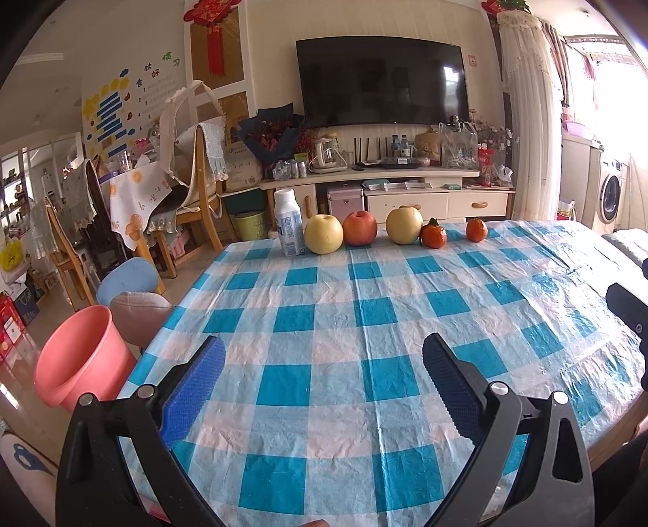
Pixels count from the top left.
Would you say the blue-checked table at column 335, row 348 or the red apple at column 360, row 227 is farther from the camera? the red apple
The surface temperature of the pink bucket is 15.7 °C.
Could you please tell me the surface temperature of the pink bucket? The pink bucket's surface temperature is 15.7 °C.
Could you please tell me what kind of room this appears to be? A lived-in living room
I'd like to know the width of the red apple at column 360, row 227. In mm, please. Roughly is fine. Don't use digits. seventy-one millimetres
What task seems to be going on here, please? Possibly picking up tabletop items
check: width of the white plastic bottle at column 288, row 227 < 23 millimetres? no
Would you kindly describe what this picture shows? Two dark gripper arms with blue pads reach over a table with a blue and white checked cover, where a white bottle and a row of fruit sit near the far edge, with a television and cabinet behind.
